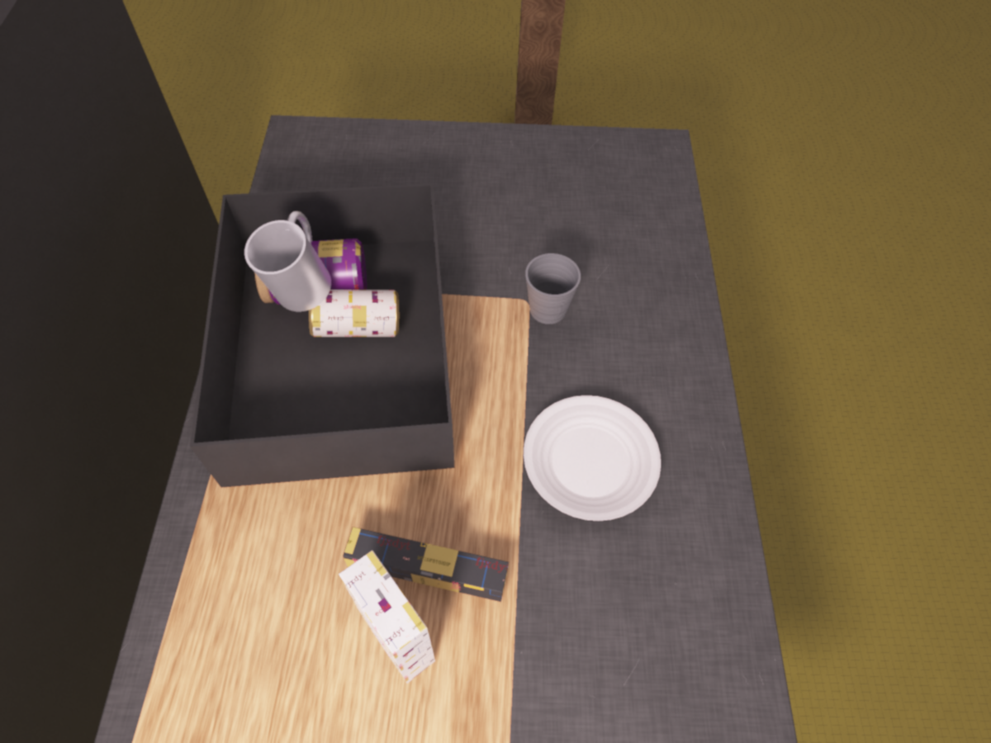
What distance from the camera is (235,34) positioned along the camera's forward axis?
95.19 inches

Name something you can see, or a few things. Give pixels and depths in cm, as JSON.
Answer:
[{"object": "mug", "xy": [281, 253], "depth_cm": 97.1}, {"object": "can", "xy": [356, 314], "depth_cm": 99.1}]

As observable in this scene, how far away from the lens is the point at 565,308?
3.429 ft

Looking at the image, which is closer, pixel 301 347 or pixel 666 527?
pixel 666 527

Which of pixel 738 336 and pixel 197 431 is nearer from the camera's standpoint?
pixel 197 431

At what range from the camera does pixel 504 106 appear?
7.409 ft

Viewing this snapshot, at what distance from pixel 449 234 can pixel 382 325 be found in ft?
0.79

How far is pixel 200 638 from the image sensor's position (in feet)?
2.72

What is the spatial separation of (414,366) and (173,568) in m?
0.40

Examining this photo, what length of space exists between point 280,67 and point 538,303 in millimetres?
1747

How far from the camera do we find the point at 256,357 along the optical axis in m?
1.03

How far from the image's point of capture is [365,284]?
107.0cm

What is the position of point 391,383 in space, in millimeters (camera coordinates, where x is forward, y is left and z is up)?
(1010, 145, -17)

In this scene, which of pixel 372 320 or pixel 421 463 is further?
pixel 372 320

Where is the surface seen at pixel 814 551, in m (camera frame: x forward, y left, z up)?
(1.525, -0.674, -0.381)

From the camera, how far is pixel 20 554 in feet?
3.05

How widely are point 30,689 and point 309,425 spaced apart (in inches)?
20.03

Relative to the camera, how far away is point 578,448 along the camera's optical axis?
963mm
